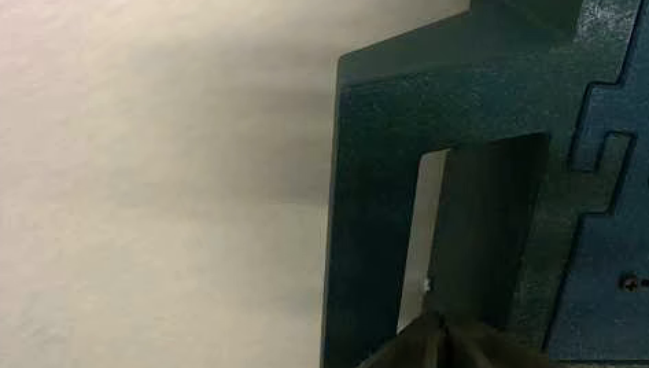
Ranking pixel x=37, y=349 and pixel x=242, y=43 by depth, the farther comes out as pixel x=37, y=349.
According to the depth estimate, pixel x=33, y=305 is 221 millimetres from the camera.
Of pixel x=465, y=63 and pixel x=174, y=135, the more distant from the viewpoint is pixel x=174, y=135.
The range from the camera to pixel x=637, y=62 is 97 millimetres.
